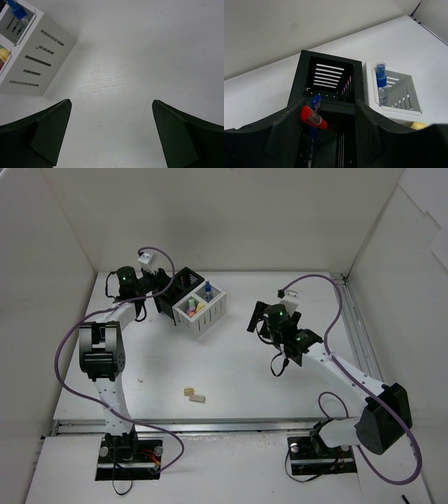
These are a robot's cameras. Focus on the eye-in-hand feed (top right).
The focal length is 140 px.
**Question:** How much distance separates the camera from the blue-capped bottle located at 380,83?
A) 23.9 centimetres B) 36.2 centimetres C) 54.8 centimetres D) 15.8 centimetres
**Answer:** A)

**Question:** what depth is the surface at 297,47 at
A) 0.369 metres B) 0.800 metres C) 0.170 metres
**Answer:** A)

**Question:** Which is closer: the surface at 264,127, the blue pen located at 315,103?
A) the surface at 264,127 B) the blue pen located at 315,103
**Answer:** A)

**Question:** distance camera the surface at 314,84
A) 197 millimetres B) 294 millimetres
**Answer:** B)

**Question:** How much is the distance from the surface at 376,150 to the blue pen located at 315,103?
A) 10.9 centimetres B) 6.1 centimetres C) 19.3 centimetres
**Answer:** A)

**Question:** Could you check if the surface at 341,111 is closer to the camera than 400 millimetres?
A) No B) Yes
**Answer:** B)

